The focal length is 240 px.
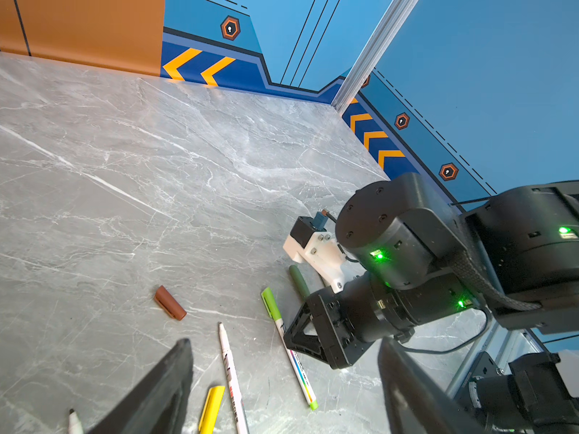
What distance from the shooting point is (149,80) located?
18.85 inches

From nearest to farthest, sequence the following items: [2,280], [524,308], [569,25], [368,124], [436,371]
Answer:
[524,308] < [2,280] < [436,371] < [569,25] < [368,124]

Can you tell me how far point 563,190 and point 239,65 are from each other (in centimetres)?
63.0

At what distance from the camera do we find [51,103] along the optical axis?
0.351m

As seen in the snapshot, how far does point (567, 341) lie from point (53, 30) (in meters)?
1.163

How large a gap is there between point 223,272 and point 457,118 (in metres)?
0.684

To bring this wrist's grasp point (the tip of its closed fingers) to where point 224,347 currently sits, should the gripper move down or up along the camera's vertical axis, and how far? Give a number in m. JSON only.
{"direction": "down", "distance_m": 0.088}

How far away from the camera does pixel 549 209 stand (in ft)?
0.547

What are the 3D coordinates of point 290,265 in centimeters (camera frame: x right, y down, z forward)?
(0.0, 7.2, 38.8)

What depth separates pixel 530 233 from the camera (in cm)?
16.3

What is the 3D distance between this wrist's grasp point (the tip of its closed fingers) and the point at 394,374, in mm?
39

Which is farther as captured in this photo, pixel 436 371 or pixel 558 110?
pixel 558 110

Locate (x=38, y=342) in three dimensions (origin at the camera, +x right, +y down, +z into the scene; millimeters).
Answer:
(-225, 105, 217)

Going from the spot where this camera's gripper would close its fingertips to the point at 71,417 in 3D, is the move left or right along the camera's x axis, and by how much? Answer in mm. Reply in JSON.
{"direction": "left", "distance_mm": 177}

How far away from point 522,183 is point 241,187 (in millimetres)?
634

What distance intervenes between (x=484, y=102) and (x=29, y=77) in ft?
2.948

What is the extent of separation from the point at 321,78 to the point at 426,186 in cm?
71.5

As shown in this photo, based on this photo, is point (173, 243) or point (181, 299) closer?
point (181, 299)

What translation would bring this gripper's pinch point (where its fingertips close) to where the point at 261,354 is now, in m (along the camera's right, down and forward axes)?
(-0.033, 0.107, 0.202)

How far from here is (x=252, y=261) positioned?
0.360 metres

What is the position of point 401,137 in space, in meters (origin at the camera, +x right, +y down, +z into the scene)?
(0.340, -0.226, 0.744)

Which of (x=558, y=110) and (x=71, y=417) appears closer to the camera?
(x=71, y=417)

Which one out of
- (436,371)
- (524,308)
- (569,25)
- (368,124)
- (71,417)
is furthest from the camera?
(368,124)

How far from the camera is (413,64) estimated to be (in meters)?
0.693

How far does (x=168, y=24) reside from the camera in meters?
0.465

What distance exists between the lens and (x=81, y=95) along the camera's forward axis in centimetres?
38.4

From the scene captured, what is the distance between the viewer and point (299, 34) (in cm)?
61.4
